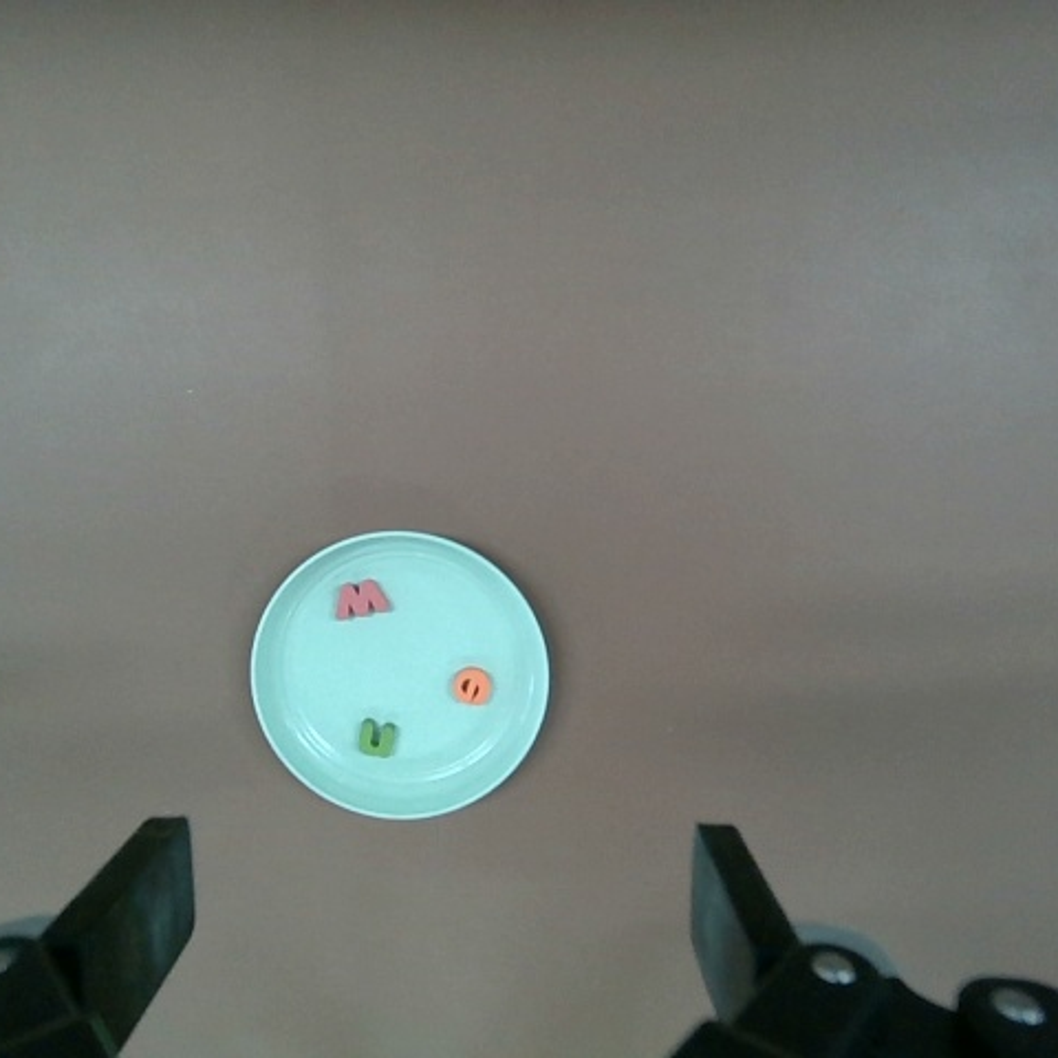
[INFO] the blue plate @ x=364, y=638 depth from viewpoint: 58.2 centimetres.
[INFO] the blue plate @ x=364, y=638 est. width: 19.7 centimetres.
